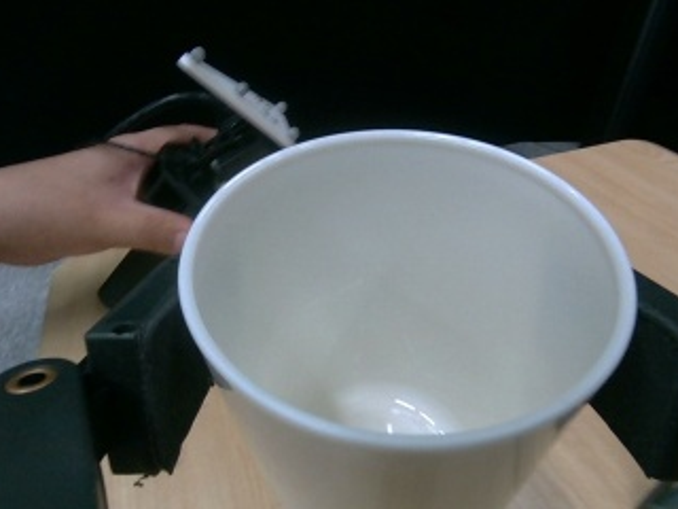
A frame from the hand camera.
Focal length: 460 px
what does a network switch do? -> It connects devices on a local network and forwards data to the right one.
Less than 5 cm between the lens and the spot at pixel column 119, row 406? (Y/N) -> N
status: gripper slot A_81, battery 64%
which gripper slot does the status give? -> The gripper slot is A_81.
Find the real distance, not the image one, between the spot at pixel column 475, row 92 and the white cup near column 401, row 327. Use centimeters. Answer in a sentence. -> Between the spot at pixel column 475, row 92 and the white cup near column 401, row 327, the distance is 115.4 cm.
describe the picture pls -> A dark gripper holds an empty white cup over a light wood-look table, while a person's hand grips a black device with a pale bar-like part behind it.
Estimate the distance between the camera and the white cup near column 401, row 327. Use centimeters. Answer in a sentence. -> The white cup near column 401, row 327 appears at a camera distance of 13.7 cm.
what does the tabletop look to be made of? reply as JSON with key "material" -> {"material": "wood or wood laminate"}
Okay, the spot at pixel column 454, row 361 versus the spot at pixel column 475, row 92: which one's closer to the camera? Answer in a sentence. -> Of the spot at pixel column 454, row 361 and the spot at pixel column 475, row 92, nearest the camera position is the spot at pixel column 454, row 361.
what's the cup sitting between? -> two dark gripper jaws
